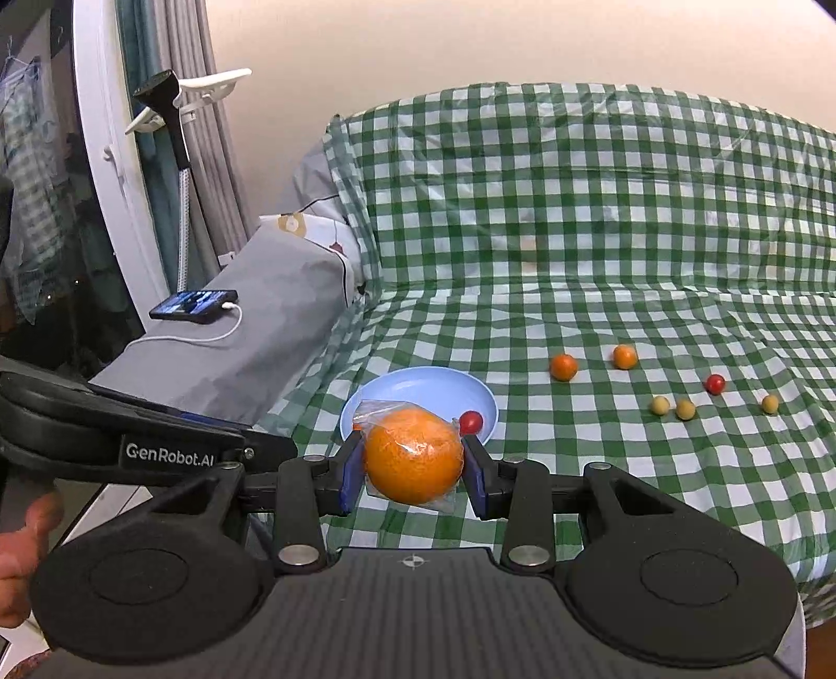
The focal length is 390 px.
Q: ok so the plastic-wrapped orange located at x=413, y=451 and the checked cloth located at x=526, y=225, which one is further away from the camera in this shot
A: The checked cloth.
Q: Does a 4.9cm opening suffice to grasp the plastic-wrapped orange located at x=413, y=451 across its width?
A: Yes.
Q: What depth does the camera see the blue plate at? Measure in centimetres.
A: 52.7cm.
